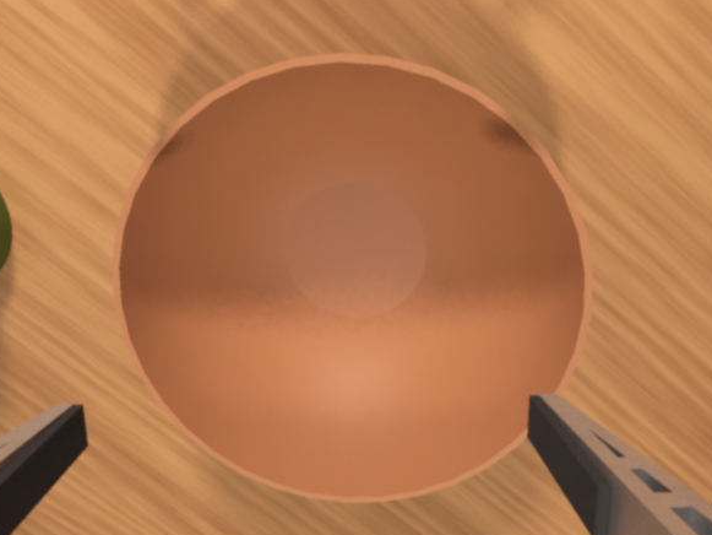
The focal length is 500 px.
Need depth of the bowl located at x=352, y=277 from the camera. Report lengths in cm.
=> 28.3 centimeters
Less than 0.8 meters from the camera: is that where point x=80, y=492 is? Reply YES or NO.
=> YES
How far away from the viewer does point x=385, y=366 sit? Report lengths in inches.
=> 11.2 inches
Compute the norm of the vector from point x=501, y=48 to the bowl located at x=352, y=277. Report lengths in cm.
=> 14.2 centimeters
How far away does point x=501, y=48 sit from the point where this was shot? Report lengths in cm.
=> 24.3 centimeters
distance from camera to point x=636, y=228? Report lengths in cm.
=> 26.9 centimeters
